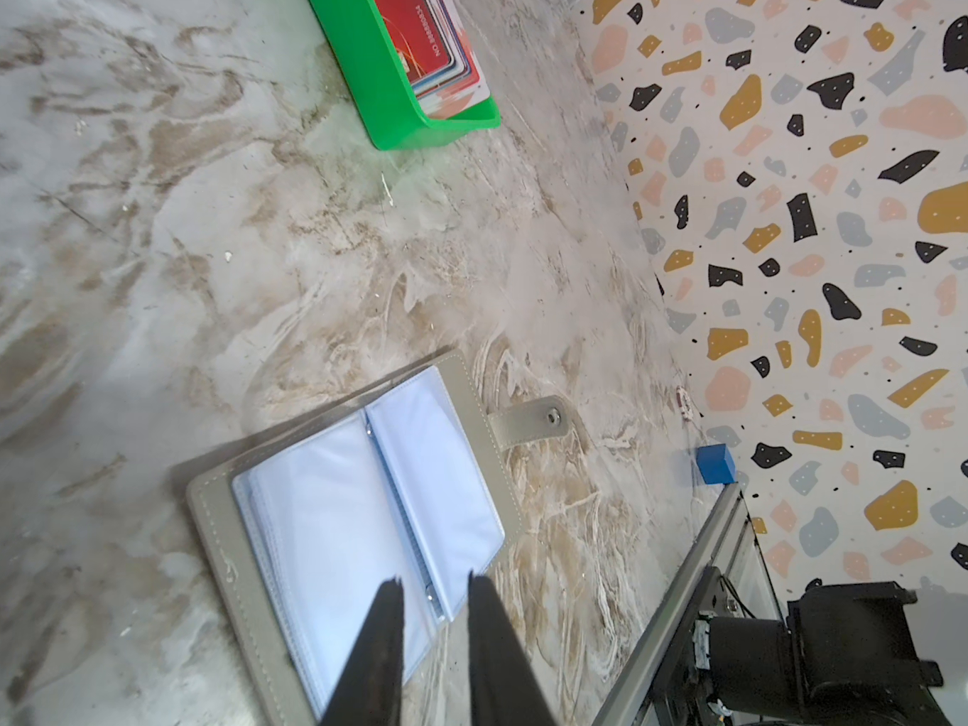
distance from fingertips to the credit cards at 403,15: 27.7 cm
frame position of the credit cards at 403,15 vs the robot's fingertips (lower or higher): higher
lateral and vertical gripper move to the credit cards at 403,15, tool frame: left: 1.4 cm and up: 11.8 cm
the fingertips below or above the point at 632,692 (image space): above
